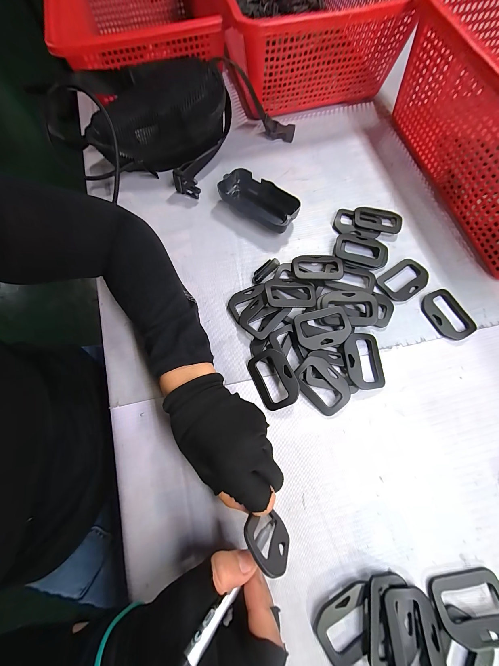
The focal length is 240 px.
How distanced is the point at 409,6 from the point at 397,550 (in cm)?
61.4

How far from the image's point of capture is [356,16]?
0.982 ft

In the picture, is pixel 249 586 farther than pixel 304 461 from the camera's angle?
No

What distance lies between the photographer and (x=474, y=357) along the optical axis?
271 mm

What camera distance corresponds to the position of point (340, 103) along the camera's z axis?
0.412 m

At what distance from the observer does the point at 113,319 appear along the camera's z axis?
290 millimetres

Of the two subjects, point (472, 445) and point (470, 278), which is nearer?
point (472, 445)

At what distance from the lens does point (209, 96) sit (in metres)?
0.301

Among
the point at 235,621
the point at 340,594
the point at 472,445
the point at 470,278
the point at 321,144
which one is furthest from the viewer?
the point at 321,144

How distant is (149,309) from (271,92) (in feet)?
1.273

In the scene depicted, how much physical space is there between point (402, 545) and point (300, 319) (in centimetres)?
22.8

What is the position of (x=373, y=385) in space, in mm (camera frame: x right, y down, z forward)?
(131, 55, 254)

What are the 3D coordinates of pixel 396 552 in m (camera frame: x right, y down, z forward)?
(0.132, 0.196, 0.217)

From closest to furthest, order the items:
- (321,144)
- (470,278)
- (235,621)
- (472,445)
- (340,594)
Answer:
(235,621), (340,594), (472,445), (470,278), (321,144)

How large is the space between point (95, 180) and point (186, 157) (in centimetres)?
13.0

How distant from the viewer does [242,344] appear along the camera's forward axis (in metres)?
0.276

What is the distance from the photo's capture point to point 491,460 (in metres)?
0.238

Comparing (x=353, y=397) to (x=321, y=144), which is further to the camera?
(x=321, y=144)

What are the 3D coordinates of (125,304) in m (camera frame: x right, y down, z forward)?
(-0.128, -0.030, 0.250)

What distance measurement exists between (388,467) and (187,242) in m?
0.345

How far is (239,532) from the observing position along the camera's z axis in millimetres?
220

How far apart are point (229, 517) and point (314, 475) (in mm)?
89

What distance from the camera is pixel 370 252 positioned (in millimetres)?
312
